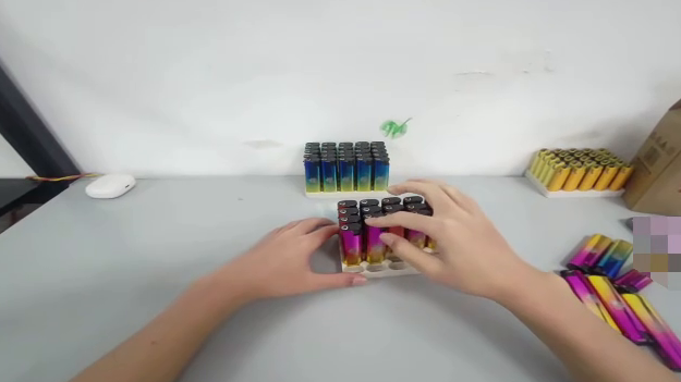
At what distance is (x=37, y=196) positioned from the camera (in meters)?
0.527

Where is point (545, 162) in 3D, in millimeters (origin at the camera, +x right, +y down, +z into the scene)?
(296, -54, 478)

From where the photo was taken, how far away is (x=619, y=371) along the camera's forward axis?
0.212 m

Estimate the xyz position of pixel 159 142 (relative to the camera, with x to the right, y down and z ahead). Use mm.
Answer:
(-272, -98, 543)

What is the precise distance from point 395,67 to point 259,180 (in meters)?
0.294

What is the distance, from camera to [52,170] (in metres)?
0.562

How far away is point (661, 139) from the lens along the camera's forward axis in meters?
0.411

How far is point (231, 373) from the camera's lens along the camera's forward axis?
28.4cm

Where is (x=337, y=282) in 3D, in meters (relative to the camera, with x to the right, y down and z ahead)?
(-0.002, 0.115, 0.339)

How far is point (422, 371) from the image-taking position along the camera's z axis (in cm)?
27.6

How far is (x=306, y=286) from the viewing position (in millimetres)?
326

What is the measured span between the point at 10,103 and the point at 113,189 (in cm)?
18.3

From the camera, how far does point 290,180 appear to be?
0.536 m

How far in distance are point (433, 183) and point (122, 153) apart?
0.495 m

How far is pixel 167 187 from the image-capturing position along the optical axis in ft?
1.769
